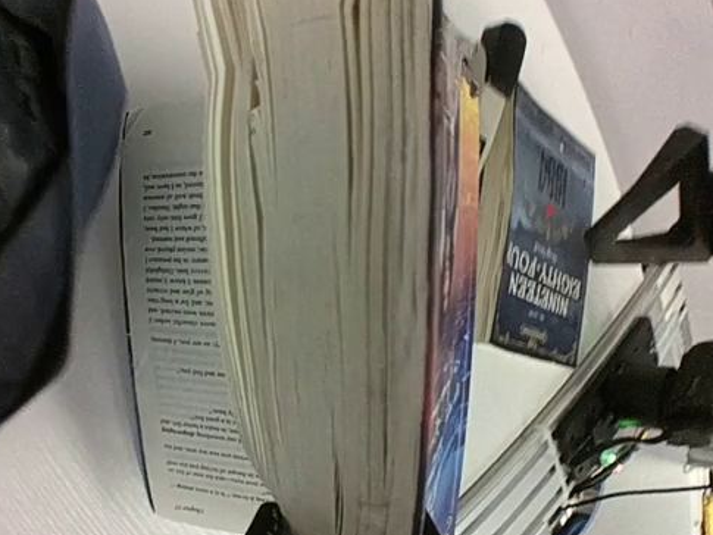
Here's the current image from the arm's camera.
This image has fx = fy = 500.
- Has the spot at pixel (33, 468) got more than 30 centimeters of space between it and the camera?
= no
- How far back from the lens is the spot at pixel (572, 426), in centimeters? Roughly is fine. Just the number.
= 40
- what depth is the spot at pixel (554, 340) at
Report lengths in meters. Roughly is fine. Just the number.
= 0.39
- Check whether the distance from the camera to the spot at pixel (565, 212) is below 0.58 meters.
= yes
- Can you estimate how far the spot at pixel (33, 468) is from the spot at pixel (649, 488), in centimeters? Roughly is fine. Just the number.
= 65
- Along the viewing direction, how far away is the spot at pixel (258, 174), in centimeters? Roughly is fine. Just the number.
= 7
